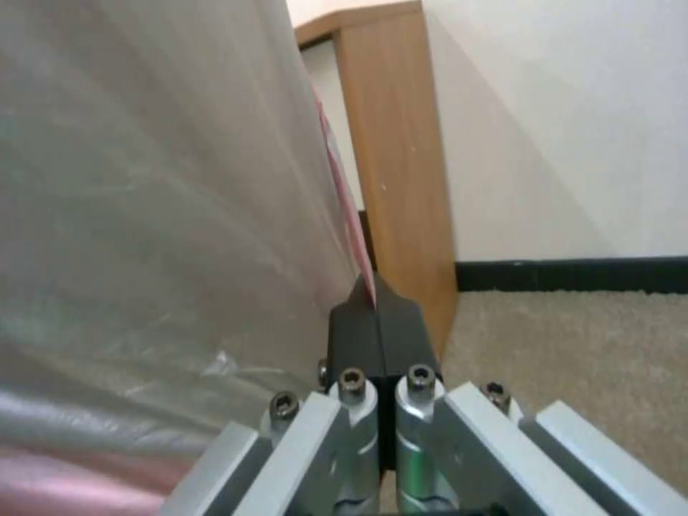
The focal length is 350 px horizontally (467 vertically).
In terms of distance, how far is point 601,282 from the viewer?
0.631 metres

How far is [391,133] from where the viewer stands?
465 mm

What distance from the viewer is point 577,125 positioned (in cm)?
57.0

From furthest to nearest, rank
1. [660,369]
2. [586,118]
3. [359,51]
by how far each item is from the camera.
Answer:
1. [586,118]
2. [660,369]
3. [359,51]

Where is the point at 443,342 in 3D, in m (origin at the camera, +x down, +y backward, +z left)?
(0.115, -0.652, -0.184)

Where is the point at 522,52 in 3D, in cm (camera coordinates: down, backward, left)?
(-25.7, -56.9, -29.2)

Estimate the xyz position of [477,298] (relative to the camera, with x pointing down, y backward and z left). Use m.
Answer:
(0.060, -0.738, -0.281)

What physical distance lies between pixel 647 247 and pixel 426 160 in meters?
0.392

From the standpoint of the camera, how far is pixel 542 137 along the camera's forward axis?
600 mm

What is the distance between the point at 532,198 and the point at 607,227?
0.125m

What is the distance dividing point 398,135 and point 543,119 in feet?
0.949

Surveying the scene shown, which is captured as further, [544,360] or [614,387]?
[544,360]

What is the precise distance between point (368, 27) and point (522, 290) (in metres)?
0.510

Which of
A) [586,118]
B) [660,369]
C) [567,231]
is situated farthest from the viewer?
[567,231]

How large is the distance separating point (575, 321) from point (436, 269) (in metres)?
0.251

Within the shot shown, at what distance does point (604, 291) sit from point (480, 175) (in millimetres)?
274

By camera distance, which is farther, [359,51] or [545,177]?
[545,177]

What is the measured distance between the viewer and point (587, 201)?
603mm

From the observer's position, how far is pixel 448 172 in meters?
0.695

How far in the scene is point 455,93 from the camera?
0.638m

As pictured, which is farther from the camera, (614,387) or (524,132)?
(524,132)

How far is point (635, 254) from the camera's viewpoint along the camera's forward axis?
59.8cm

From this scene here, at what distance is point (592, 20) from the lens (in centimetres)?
51.4
